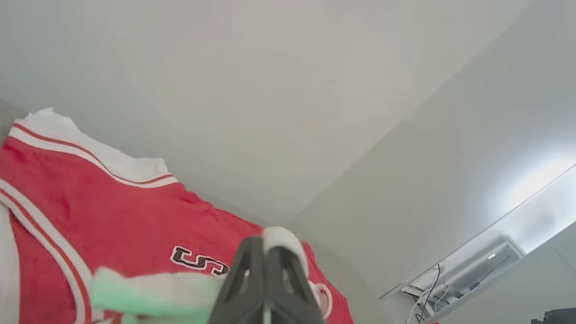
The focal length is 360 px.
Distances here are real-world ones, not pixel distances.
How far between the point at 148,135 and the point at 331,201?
48.0cm

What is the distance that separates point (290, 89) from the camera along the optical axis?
0.631m

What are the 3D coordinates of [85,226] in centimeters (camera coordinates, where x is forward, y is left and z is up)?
(25.6, 15.0, -4.8)

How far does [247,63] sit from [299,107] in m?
0.139

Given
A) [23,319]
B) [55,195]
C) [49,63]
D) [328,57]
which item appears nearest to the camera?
[23,319]

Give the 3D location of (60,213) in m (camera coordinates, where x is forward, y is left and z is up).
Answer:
(0.248, 0.164, -0.037)

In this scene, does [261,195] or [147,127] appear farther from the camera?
[261,195]

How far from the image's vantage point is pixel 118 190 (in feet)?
1.026

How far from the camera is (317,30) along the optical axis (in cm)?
57.3

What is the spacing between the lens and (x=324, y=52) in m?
0.605

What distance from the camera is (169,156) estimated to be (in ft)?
2.046

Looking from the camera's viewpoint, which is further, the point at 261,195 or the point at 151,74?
the point at 261,195

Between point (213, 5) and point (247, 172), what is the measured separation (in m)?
0.336

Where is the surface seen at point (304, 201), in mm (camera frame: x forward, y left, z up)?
(878, -41, -96)

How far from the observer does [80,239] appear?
24.4 centimetres

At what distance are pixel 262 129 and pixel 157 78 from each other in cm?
21.4

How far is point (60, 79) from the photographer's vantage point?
0.466m

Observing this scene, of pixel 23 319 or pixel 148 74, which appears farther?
pixel 148 74

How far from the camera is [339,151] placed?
2.599ft

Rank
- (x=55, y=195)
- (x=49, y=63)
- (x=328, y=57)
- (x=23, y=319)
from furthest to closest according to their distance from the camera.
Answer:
(x=328, y=57) → (x=49, y=63) → (x=55, y=195) → (x=23, y=319)

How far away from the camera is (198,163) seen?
66.2 cm

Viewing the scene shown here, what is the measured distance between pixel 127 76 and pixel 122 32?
0.064 m

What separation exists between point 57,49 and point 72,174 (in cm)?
24.6
